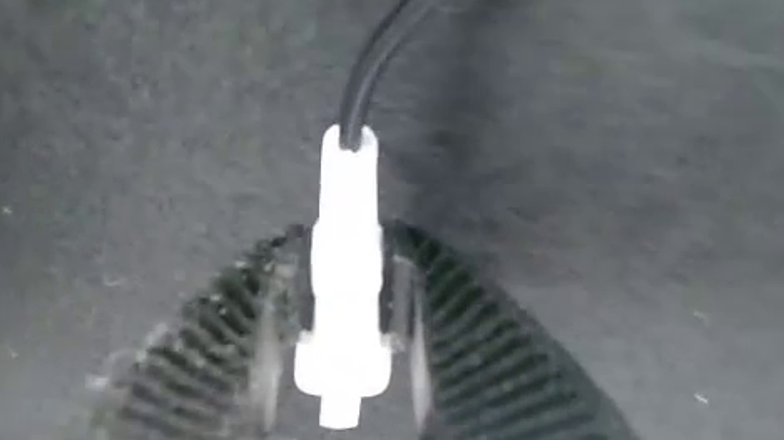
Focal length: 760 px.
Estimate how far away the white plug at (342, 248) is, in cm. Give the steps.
True size ≈ 4.8 cm
Edge pixels: (342, 149), (342, 429)
Size in the image = 429 - 149 = 280 px
Depth = focal length · true size / size in the image = 760 · 4.8 / 280 = 13.0 cm
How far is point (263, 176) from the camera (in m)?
0.143
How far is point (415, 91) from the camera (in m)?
0.129
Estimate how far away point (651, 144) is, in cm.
13.2
